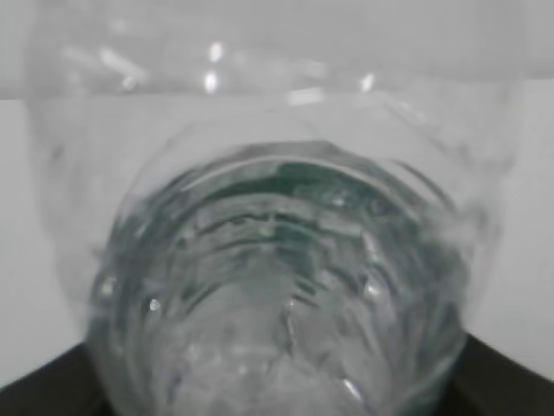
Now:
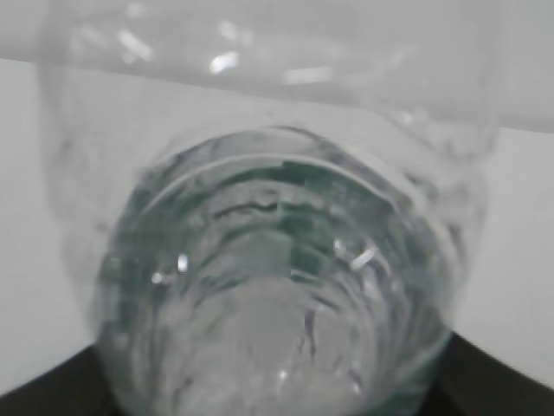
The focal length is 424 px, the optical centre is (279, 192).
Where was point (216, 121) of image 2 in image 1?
[164, 121]
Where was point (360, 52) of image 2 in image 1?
[298, 27]
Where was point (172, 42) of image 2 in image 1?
[109, 49]
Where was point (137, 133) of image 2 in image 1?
[82, 146]
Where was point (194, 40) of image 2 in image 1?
[130, 43]
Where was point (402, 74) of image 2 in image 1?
[344, 44]
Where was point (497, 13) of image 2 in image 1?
out of view
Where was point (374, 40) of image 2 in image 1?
[309, 13]
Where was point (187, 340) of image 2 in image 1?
on the gripper
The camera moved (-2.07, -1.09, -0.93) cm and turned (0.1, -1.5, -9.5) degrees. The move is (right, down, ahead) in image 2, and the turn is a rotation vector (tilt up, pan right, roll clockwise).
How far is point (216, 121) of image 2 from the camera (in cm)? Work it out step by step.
Match in image 1: (164, 121)
Lens distortion: small
Without the rotation = (164, 121) rotated by (-0.1, 1.5, 9.5) degrees = (189, 105)
Shift in x = 189 - 216 = -27 px
Pixels from centre = 189 - 279 = -90 px
Depth = (focal length * move right - pixels from centre * move ahead) / shift = (424 * (-2.07) - (-90) * (-0.93)) / (-27) = (-877.68 - 83.7) / (-27) = -961.38 / (-27) = 35.6 cm
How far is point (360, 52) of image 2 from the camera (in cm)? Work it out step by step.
Match in image 1: (298, 27)
Lens distortion: small
Without the rotation = (298, 27) rotated by (-0.1, 1.5, 9.5) degrees = (336, 34)
Shift in x = 336 - 360 = -24 px
Pixels from centre = 336 - 279 = 57 px
Depth = (focal length * move right - pixels from centre * move ahead) / shift = (424 * (-2.07) - 57 * (-0.93)) / (-24) = (-877.68 - (-53.01)) / (-24) = -824.67 / (-24) = 34.4 cm
